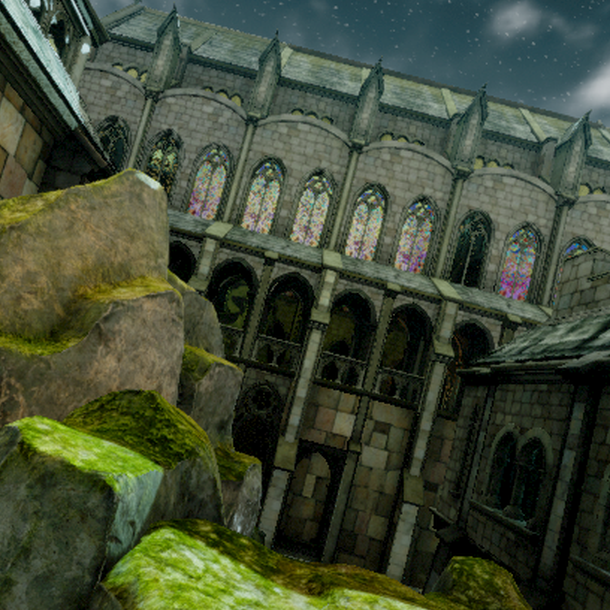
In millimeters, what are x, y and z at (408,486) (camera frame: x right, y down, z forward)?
(4628, 8314, 21691)

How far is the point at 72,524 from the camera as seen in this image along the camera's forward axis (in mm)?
2149

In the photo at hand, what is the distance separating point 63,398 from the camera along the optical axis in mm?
4174

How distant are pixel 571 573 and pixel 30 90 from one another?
37.9 feet

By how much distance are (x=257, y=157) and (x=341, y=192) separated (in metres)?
5.12

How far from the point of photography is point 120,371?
4.87m

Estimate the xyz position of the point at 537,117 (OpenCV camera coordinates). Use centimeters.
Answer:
(1674, -1353, 3825)

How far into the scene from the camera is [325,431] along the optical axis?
888 inches

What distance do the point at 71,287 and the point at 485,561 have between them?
5851 millimetres

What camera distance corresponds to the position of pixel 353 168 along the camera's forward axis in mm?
27633

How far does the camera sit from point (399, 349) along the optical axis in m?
43.3

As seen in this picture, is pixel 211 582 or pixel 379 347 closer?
pixel 211 582

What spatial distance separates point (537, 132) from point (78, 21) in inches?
1273

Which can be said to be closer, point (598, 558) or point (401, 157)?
point (598, 558)

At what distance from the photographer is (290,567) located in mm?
2706

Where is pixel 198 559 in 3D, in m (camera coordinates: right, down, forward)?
(-0.56, 1.32, 2.33)

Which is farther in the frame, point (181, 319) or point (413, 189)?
point (413, 189)

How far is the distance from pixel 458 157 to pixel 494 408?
64.7 feet

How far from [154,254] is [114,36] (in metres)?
31.5

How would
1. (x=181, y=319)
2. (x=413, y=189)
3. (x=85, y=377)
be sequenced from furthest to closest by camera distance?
(x=413, y=189)
(x=181, y=319)
(x=85, y=377)

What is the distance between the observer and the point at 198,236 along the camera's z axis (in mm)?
23500

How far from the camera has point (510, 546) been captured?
398 inches

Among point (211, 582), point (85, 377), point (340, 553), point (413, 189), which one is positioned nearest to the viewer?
point (211, 582)
